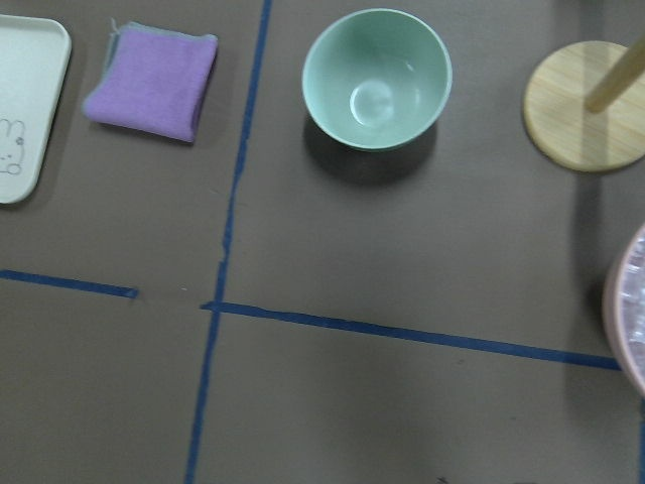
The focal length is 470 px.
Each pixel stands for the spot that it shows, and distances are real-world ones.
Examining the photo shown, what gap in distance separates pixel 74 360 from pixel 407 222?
1.225ft

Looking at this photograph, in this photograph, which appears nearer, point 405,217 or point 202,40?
point 405,217

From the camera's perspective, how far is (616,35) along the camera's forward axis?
459 mm

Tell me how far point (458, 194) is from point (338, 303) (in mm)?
159

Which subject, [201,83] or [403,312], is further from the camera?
[201,83]

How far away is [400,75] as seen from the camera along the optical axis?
463 millimetres

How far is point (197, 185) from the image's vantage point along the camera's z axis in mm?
497

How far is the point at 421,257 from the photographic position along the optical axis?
0.454 metres

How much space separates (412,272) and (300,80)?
235 millimetres

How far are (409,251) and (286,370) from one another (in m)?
0.167

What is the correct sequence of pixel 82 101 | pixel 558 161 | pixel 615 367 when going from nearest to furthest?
1. pixel 615 367
2. pixel 558 161
3. pixel 82 101

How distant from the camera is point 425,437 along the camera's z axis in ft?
1.409

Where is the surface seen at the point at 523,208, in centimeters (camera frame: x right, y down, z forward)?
(19.1, -3.1, 44.7)

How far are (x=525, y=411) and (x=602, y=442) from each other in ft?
0.223

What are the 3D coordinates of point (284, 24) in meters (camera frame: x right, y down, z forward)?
(-0.043, -0.237, 0.511)

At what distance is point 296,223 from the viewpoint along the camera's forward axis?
47.6 centimetres

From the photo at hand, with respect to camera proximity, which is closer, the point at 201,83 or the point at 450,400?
the point at 450,400

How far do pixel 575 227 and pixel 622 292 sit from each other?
86mm

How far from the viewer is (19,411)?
1.597ft

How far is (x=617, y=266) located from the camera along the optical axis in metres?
0.357

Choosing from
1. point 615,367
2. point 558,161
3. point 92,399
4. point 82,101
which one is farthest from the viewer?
point 82,101

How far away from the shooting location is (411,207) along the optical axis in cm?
46.3

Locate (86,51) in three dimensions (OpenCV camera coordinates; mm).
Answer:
(-276, -219, 541)
